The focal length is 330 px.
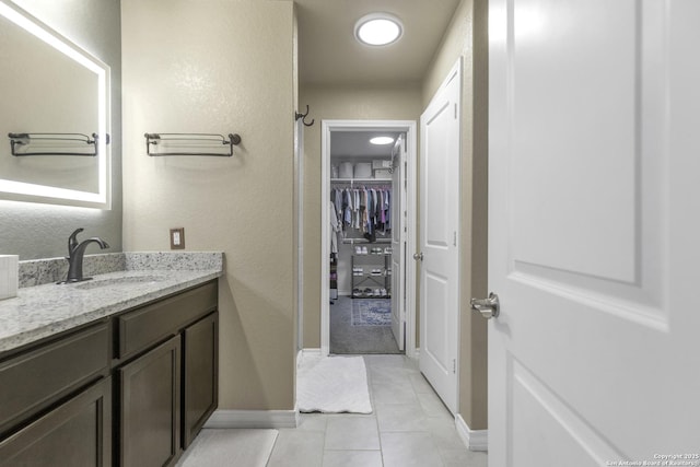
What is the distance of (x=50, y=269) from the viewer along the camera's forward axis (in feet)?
4.67

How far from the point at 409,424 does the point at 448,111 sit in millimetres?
1942

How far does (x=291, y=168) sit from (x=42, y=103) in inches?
44.5

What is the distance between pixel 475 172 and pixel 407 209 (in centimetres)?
128

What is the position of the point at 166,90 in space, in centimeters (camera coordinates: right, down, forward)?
(-107, -84, 190)

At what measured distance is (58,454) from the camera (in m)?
0.85

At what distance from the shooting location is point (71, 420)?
889 millimetres

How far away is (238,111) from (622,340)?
1972 millimetres

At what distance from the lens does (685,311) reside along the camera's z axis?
42cm

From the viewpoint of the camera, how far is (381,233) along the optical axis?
586cm

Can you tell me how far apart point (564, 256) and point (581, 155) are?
195 mm

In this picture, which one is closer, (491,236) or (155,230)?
(491,236)

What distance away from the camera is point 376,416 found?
2035 millimetres

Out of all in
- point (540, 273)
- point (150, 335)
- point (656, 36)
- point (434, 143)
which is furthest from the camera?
point (434, 143)

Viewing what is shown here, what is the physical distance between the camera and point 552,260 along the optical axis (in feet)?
2.25

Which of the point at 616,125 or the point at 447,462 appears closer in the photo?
the point at 616,125

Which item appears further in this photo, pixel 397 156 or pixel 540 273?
pixel 397 156

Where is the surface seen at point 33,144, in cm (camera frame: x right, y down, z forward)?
(-135, -38, 139)

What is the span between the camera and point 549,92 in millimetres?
692

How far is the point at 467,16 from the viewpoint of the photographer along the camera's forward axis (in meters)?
1.80

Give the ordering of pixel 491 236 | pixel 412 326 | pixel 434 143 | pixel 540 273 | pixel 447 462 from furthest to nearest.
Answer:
pixel 412 326 → pixel 434 143 → pixel 447 462 → pixel 491 236 → pixel 540 273

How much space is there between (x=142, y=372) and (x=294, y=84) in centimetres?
166

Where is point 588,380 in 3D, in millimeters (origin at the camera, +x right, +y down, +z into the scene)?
(423, 259, 576)
